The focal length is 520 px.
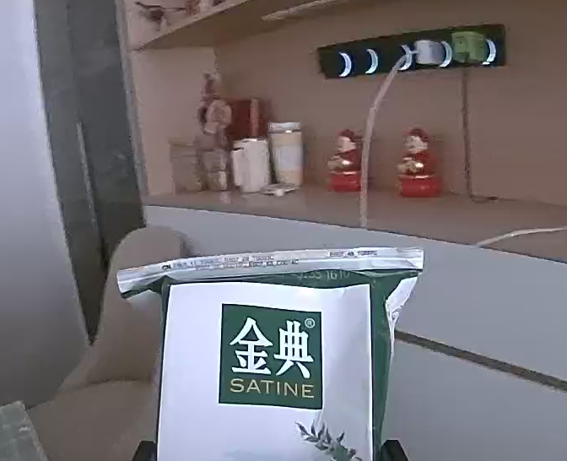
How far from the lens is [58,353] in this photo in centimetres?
223.4

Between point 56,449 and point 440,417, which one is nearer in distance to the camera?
point 440,417

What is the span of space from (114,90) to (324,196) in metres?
0.872

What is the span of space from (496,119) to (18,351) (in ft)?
6.971

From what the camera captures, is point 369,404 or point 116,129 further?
point 116,129

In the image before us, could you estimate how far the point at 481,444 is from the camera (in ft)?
2.602

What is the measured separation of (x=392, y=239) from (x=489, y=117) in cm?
36.0

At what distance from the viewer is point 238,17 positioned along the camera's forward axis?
1195 millimetres

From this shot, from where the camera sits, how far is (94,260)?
1.952m

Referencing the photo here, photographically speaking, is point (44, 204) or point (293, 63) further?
point (44, 204)

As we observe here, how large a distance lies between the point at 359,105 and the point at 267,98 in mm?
340

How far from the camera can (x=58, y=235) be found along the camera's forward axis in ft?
7.175

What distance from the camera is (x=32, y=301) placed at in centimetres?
213.7

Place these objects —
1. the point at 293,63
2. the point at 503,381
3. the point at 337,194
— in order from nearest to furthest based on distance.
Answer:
the point at 503,381 < the point at 337,194 < the point at 293,63

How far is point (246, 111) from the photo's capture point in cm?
148.2

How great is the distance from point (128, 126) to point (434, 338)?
45.58 inches

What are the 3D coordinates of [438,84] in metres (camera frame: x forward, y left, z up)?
(1.054, -0.326, 0.321)

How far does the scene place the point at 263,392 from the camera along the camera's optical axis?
0.114m

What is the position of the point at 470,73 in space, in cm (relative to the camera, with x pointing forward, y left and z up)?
(99.3, -37.8, 33.2)

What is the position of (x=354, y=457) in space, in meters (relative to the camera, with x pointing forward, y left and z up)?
(0.106, -0.016, -0.049)

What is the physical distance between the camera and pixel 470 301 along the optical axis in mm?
772

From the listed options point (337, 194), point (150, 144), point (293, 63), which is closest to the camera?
point (337, 194)

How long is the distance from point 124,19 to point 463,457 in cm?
141.4
